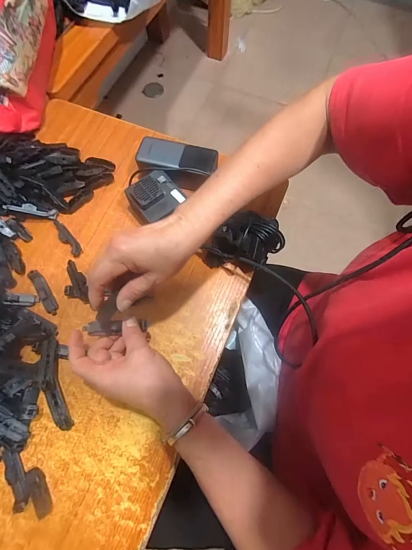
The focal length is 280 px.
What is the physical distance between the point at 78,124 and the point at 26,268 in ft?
0.968

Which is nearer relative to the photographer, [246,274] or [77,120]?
[246,274]

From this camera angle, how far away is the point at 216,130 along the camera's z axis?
1.407 meters

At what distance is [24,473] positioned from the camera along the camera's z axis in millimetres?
341

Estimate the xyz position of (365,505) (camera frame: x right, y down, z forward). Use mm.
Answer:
(124, 179, 214)

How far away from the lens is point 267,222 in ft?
1.243

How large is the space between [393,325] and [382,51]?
209.4cm

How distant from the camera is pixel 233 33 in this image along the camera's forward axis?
60.31 inches

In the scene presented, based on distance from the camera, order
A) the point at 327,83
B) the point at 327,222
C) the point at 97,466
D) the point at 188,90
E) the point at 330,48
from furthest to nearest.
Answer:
1. the point at 330,48
2. the point at 188,90
3. the point at 327,222
4. the point at 97,466
5. the point at 327,83

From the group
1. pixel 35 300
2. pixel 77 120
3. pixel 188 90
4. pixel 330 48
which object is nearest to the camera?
pixel 35 300

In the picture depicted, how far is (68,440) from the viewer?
360 mm

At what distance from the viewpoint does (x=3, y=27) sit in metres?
0.423

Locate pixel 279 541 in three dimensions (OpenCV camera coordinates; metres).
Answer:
(0.066, 0.240, 0.249)

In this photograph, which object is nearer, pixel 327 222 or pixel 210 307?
pixel 210 307

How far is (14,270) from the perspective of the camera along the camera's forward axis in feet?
1.418

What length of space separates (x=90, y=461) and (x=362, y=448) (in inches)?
12.47

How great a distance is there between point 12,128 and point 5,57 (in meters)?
0.102

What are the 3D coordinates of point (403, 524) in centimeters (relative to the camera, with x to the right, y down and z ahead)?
(13.1, 16.5, 18.3)

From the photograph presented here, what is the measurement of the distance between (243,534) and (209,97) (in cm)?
161.0

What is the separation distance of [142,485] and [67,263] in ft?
1.060

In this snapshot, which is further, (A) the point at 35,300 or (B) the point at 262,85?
(B) the point at 262,85

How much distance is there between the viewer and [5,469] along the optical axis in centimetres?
34.5

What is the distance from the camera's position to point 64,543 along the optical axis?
327mm
